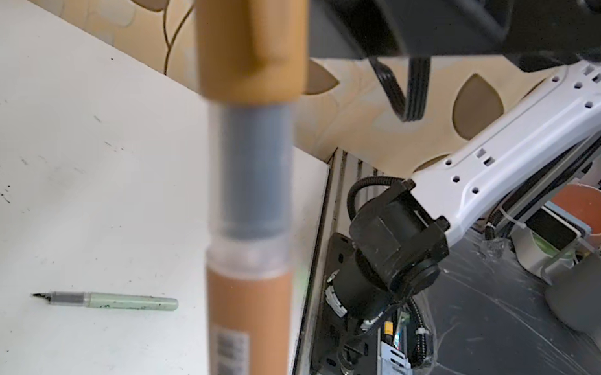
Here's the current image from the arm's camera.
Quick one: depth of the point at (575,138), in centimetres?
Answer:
Its depth is about 41.2 cm.
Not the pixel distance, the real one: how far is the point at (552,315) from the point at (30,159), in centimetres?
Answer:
74.2 cm or so.
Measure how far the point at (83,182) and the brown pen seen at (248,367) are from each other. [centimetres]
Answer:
Best guess: 45.6 cm.
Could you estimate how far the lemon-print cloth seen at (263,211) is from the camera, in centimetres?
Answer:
I don't see any lemon-print cloth in this image.
